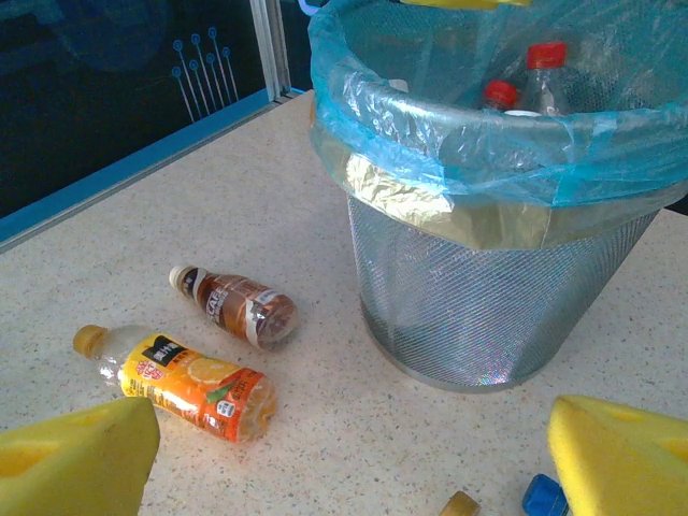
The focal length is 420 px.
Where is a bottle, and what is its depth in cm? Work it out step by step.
Position in the image: (226, 398)
Endpoints: (161, 407), (185, 347)
Span in the image = √((185 − 161)² + (407 − 347)²) = 65 px
True span ≈ 5.3 cm
Distance from the camera = focal length × true span / span in the image = 420 × 5.3 / 65 = 34.2 cm
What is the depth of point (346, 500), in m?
0.33
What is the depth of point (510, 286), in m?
0.26
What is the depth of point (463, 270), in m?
0.26
